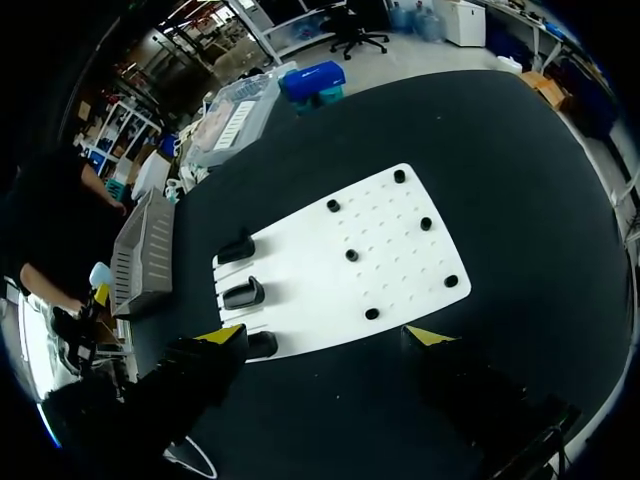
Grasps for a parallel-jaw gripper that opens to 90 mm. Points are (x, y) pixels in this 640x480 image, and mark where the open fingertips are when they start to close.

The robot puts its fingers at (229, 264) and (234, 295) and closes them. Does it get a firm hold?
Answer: No

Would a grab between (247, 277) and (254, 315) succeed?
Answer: Yes

